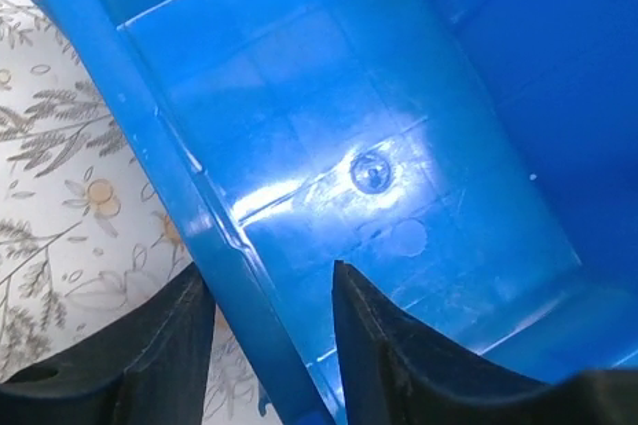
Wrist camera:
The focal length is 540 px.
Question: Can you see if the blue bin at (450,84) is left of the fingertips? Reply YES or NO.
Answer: NO

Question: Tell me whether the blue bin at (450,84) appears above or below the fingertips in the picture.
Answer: above

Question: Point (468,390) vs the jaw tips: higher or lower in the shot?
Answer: lower

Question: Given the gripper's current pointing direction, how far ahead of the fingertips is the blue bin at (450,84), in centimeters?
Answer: 11.5 centimeters

